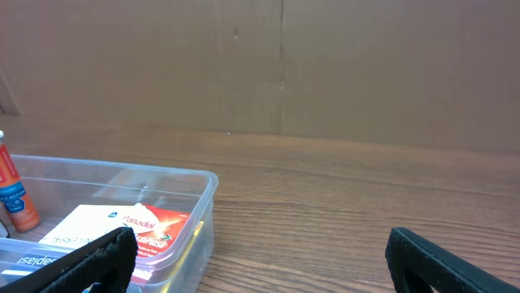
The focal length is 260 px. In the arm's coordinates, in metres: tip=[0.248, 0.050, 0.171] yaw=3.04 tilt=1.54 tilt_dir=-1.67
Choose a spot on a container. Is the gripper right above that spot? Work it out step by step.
Container: pixel (203, 195)
Going straight down, the gripper lands: below the picture
Offset right in the picture ≈ -0.054 m
Offset up in the picture ≈ 0.138 m
Picture right, in the arm's axes = (cos(yaw), sin(yaw)) = (cos(3.04), sin(3.04)) = (-0.995, 0.101)
Picture up, in the arm's axes = (-sin(yaw), cos(yaw)) = (-0.101, -0.995)
Move = offset right × picture right + offset up × picture up = -0.054 × (-0.995, 0.101) + 0.138 × (-0.101, -0.995) = (0.040, -0.143) m
New position = tip + move = (0.248, 0.050) + (0.040, -0.143) = (0.288, -0.093) m
Length of the move = √(0.040² + (-0.143)²) = 0.148 m
Lined up (within 0.02 m)? 0.148 ≥ 0.02, so no
